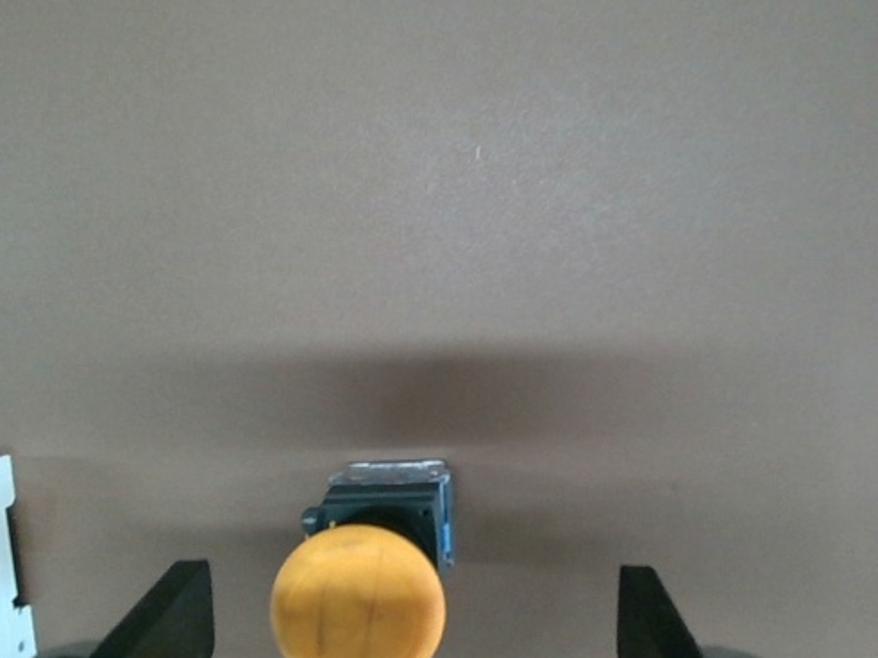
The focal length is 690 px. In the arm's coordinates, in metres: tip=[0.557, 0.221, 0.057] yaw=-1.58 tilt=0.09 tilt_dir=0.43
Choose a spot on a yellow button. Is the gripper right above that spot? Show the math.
Yellow button: at (358, 612)
Spot straight below the gripper: (422, 583)
Error right in the image ≈ -0.013 m
Error up in the image ≈ -0.001 m
Image right, in the arm's axes = (cos(yaw), sin(yaw)) = (cos(-1.58), sin(-1.58)) = (-0.009, -1.000)
Image up, in the arm's axes = (-sin(yaw), cos(yaw)) = (1.000, -0.009)
Move = error right × image right + error up × image up = -0.013 × (-0.009, -1.000) + (-0.001) × (1.000, -0.009) = (-0.001, 0.013) m
Target = tip + move = (0.557, 0.221) + (-0.001, 0.013) = (0.556, 0.234) m
Distance to move = √((-0.001)² + 0.013²) = 0.013 m
Lined up (within 0.02 m)? 0.013 < 0.02, so yes
